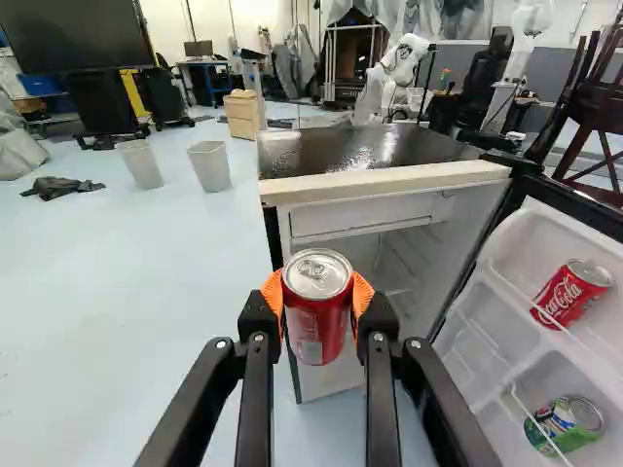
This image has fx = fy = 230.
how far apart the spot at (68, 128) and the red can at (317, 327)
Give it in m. They're about 6.317 meters apart.
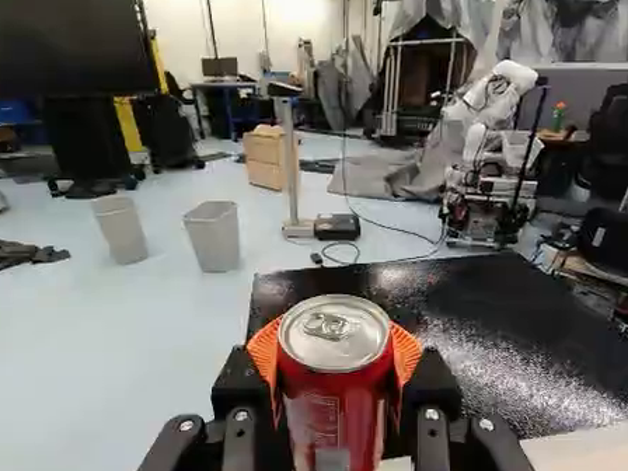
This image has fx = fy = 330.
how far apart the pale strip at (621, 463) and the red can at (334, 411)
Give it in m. They're about 0.279 meters apart.
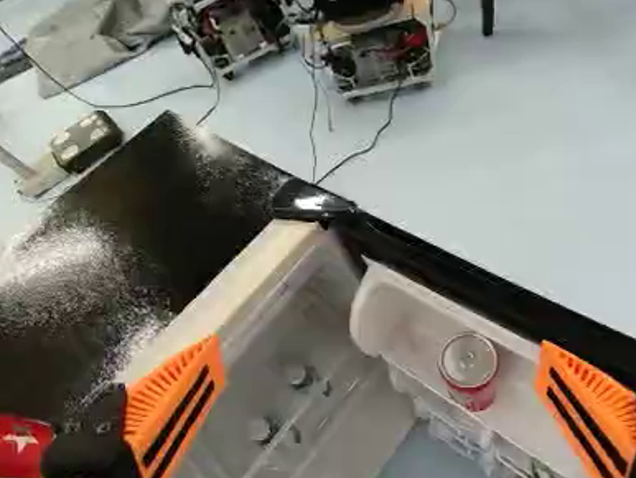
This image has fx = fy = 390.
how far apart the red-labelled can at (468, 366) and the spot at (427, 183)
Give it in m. They're about 1.190 meters apart.
